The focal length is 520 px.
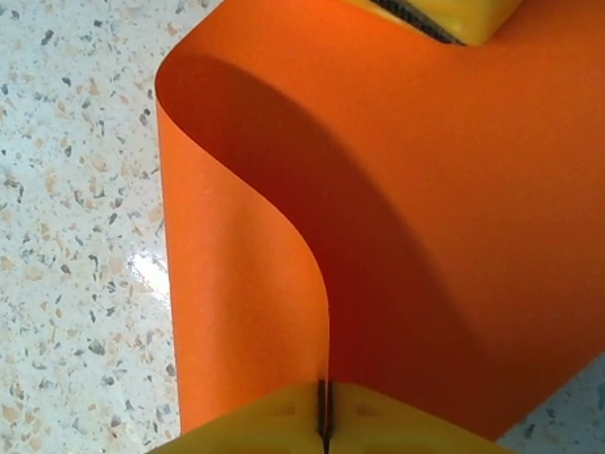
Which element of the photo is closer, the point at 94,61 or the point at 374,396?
the point at 374,396

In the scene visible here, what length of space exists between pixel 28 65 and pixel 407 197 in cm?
10.1

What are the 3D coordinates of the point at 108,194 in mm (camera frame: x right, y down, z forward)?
(-46, -8, 124)

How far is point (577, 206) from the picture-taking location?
3.45 inches

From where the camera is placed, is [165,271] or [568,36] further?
[165,271]

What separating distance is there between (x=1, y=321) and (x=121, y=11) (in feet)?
0.275

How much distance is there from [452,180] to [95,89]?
0.086 meters

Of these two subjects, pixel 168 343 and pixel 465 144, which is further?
pixel 168 343

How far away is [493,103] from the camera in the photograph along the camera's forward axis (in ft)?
0.300

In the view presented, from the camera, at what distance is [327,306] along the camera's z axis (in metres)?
0.104

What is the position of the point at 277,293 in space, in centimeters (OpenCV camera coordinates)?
(-0.5, 1.4, 10.6)

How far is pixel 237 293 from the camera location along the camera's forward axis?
10.8 cm

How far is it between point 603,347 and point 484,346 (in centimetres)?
2.0

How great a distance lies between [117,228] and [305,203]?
48 mm

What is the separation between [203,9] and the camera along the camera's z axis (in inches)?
4.52

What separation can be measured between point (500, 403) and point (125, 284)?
0.085 metres

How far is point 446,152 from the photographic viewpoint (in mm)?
95

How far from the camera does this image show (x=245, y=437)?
0.071 m

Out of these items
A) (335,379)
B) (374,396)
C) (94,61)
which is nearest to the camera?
(374,396)

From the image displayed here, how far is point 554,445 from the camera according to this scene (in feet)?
0.307

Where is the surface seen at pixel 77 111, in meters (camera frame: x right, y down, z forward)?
(-0.055, -0.028, 0.126)

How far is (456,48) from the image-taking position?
0.094 meters

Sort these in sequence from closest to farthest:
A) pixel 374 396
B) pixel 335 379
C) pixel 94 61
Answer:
pixel 374 396
pixel 335 379
pixel 94 61
